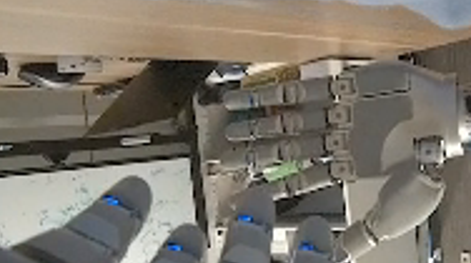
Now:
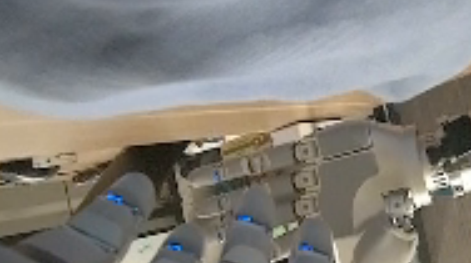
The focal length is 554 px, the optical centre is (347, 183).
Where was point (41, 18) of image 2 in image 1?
out of view
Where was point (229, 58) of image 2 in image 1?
out of view
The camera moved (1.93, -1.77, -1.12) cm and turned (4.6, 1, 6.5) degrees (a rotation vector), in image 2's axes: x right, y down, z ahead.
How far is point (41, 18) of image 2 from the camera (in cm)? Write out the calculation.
In image 1: out of view, so can't triangulate
Depth ≈ 14.7 cm
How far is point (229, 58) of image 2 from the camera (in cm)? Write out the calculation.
In image 1: out of view, so can't triangulate
Depth ≈ 18.2 cm
